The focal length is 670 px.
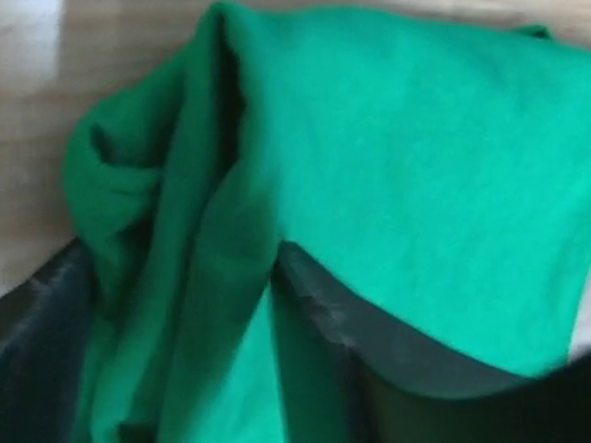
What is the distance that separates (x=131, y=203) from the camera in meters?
0.131

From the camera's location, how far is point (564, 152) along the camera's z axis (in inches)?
9.69

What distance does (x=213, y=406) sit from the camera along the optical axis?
0.505 feet

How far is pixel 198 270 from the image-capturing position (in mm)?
137

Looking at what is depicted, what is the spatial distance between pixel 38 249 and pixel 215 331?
42 mm

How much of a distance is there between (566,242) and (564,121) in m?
0.068

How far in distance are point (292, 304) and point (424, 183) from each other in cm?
9.3

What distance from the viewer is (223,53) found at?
5.13 inches

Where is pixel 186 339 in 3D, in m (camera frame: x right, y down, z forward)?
(-0.023, 0.025, 0.142)

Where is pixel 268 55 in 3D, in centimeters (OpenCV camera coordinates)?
(-0.6, -3.4, 13.4)

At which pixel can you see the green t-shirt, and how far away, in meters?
[418,179], 0.195 meters

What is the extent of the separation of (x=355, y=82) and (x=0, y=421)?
11.1 cm

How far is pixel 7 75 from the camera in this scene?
0.114m

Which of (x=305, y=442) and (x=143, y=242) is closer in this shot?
(x=305, y=442)

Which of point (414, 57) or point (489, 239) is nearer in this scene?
point (414, 57)

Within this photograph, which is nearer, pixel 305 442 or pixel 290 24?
pixel 305 442

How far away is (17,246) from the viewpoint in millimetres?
134

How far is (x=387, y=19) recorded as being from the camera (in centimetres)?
16.7
